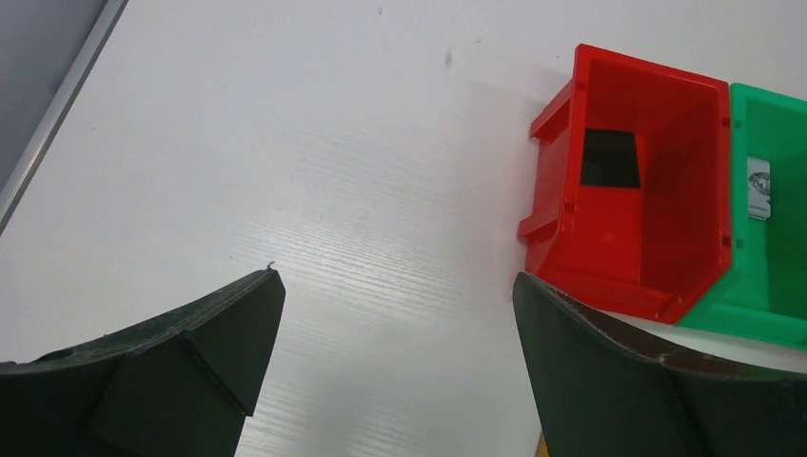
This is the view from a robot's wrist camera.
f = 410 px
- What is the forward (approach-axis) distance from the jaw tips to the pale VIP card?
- 20.6 centimeters.
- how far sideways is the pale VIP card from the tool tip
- 32.3 centimeters to the right.
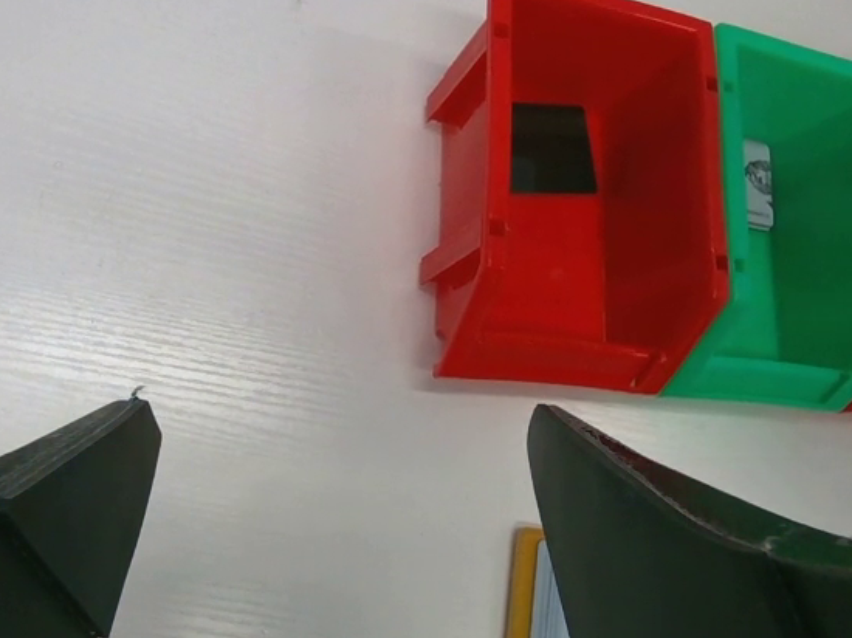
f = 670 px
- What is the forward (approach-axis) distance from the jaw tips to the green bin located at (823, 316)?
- 16.7 centimeters.
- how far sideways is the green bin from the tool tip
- 26.1 centimeters to the right.
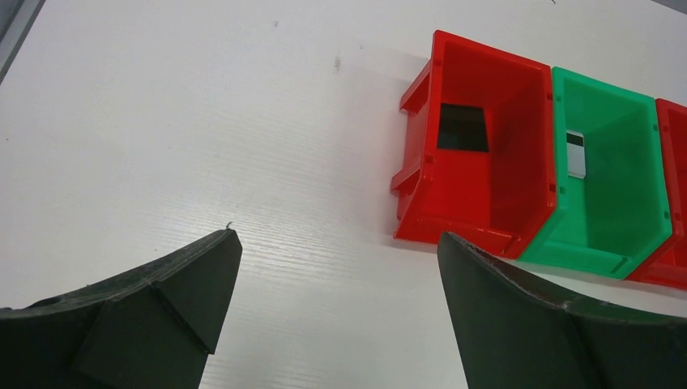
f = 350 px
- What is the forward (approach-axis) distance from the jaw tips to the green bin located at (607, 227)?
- 12.6 centimeters.
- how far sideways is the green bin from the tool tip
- 27.1 centimeters to the right.
